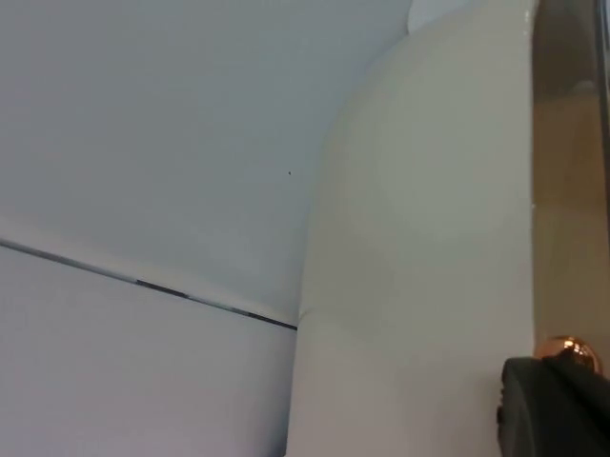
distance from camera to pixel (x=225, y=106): 37.1 cm
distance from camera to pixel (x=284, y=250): 46.2 cm
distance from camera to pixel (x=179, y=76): 34.4 cm
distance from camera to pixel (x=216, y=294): 41.7 cm
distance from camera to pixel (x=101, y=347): 35.0 cm
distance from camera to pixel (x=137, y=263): 35.7 cm
